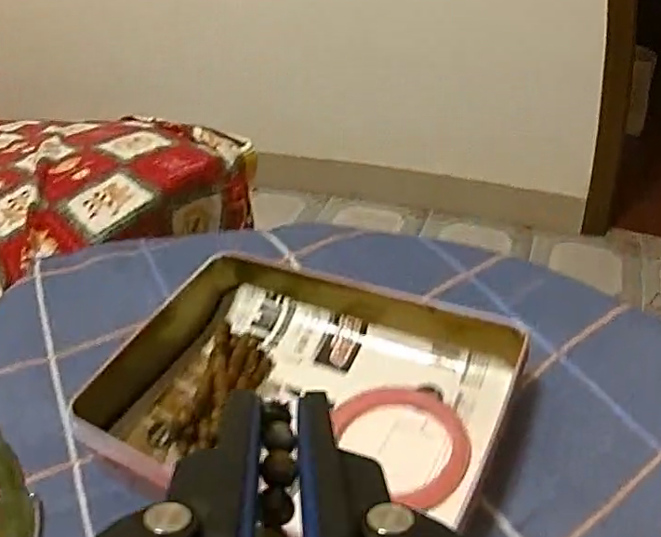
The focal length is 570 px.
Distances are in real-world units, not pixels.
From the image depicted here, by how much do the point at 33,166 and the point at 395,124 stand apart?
1020mm

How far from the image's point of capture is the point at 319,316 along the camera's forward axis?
1.145ft

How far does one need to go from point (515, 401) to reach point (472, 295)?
8.4 cm

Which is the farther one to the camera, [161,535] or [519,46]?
[519,46]

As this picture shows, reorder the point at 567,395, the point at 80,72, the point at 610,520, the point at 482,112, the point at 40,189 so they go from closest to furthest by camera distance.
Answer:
the point at 610,520 → the point at 567,395 → the point at 40,189 → the point at 482,112 → the point at 80,72

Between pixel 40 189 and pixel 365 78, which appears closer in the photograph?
pixel 40 189

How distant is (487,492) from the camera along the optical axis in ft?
0.84

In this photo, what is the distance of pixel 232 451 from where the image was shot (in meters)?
0.09

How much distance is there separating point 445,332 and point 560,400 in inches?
2.97

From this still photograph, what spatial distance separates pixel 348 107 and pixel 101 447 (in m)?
1.32

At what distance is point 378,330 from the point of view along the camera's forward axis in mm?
334

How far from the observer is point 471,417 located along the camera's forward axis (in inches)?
11.34

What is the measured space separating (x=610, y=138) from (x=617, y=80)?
14.8 cm

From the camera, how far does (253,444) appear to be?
9.7cm

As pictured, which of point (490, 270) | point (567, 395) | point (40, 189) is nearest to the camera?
point (567, 395)

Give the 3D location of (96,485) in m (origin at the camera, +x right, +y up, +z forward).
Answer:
(-0.125, -0.119, 0.275)

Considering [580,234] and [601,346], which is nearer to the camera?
[601,346]

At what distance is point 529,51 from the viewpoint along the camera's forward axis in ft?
3.90

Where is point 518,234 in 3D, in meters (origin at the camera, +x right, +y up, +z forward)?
(0.493, 0.088, 1.435)

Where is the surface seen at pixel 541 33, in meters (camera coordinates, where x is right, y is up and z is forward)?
(0.487, 0.524, 1.149)

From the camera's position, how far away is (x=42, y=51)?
67.56 inches

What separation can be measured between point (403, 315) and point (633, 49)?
1132mm

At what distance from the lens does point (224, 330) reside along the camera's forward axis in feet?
1.08
